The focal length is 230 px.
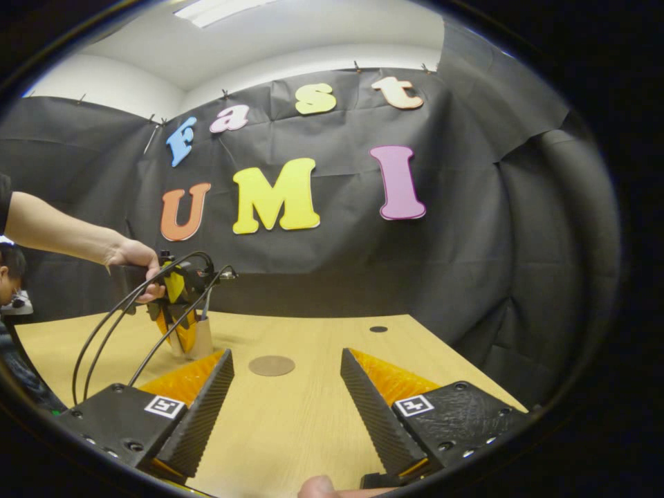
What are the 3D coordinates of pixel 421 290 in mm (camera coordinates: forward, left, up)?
(724, -319, -160)

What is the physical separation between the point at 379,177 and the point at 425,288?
1.505 ft

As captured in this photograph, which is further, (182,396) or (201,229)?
(201,229)

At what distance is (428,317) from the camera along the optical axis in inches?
28.03

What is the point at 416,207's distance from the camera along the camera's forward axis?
27.70 inches

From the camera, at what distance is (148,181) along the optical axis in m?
0.95

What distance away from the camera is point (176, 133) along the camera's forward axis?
959mm

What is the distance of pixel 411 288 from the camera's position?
2.401 ft

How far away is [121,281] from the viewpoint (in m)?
0.20

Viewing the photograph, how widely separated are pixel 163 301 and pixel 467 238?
87.5cm

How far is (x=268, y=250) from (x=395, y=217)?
0.48 metres

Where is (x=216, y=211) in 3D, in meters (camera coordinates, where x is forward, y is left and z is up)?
(0.863, 0.495, 0.193)

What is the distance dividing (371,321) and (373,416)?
64.9 centimetres

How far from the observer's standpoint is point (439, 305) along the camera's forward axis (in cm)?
70.2

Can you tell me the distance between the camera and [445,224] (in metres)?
0.70

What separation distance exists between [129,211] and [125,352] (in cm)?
114.6

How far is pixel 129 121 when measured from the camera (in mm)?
754

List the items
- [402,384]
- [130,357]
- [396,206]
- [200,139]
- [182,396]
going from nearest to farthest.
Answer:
[182,396] → [402,384] → [130,357] → [396,206] → [200,139]

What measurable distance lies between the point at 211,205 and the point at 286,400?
91.3cm

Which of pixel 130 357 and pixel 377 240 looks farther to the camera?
pixel 377 240

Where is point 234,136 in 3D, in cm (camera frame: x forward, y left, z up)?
(88.8, 44.6, 63.9)

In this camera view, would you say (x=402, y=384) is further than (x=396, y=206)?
No

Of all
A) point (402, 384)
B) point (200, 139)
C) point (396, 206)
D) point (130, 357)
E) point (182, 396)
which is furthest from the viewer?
point (200, 139)
